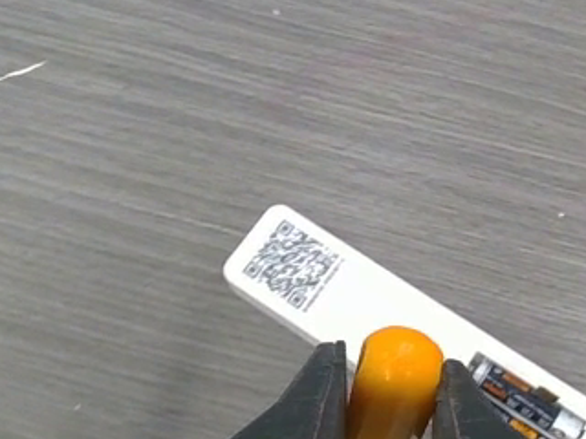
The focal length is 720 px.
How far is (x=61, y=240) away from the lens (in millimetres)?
294

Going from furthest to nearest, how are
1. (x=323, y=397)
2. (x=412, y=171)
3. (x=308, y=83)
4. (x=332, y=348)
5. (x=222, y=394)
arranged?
(x=308, y=83) > (x=412, y=171) > (x=222, y=394) > (x=332, y=348) > (x=323, y=397)

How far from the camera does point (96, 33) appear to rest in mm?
331

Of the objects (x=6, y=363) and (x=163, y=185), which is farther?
(x=163, y=185)

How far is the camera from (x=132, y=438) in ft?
0.856

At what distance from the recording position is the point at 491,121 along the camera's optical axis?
0.299 meters

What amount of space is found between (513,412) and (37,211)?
19.8cm

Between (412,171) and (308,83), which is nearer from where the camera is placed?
(412,171)

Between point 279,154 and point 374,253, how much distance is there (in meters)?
0.058

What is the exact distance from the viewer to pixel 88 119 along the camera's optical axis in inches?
12.37

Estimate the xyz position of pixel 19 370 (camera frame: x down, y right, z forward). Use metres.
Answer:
(0.056, -0.099, 0.275)

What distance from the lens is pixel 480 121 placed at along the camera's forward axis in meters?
0.300

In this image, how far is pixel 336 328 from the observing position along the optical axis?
0.249 metres

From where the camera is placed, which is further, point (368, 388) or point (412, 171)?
point (412, 171)

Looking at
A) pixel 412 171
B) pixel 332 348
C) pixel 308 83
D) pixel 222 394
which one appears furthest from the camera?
pixel 308 83

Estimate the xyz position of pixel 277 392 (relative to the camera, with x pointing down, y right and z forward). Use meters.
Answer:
(0.063, -0.005, 0.263)

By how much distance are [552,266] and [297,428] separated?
0.202 metres

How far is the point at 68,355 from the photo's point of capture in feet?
0.903

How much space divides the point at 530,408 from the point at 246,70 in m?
0.183

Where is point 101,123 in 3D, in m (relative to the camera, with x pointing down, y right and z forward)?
(-0.039, -0.077, 0.313)

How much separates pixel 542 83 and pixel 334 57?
91mm

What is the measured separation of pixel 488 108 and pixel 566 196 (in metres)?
0.051

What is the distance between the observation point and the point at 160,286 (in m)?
0.283
